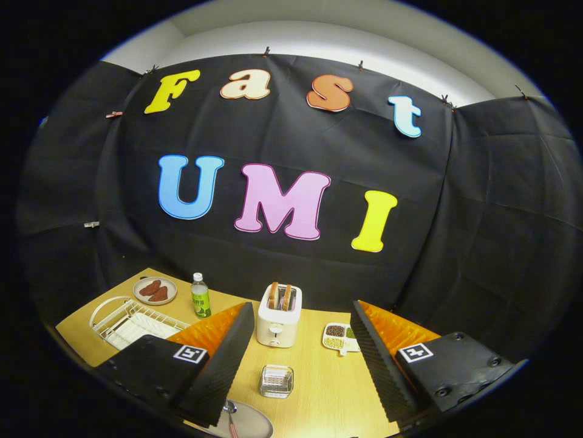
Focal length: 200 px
- From the camera's point of view, is the spot at pixel (296, 80) or the spot at pixel (289, 354) farther away?
(A) the spot at pixel (296, 80)
(B) the spot at pixel (289, 354)
- A
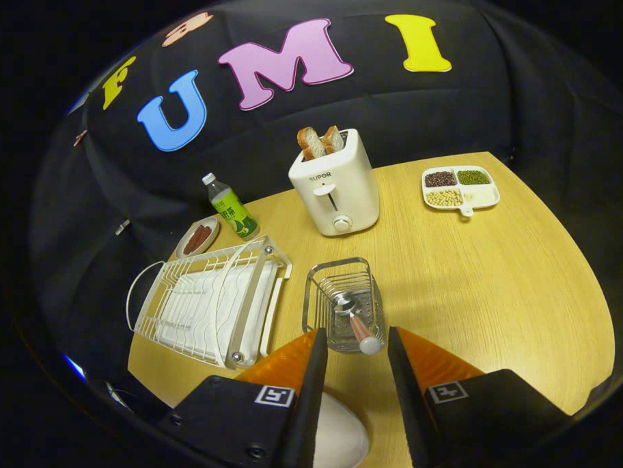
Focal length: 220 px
- From the camera's point of view, is the bottle at (229, 207) or the bench at (494, 282) farther away?
(A) the bench
(B) the bottle
- B
